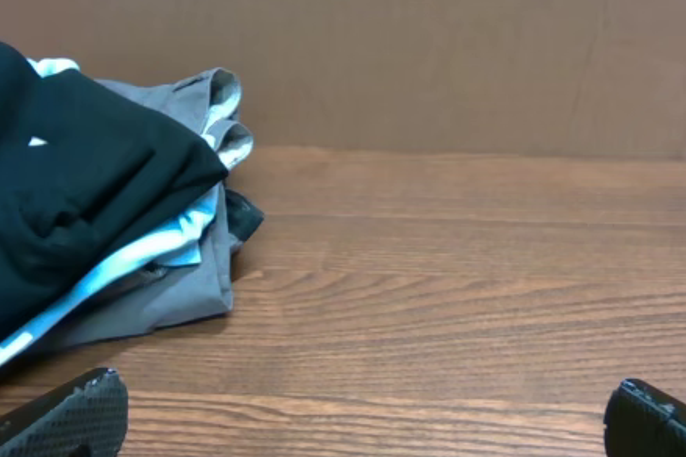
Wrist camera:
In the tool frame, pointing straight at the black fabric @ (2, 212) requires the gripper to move down.
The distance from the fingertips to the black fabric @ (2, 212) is 25 cm.
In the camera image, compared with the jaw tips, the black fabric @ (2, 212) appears higher.
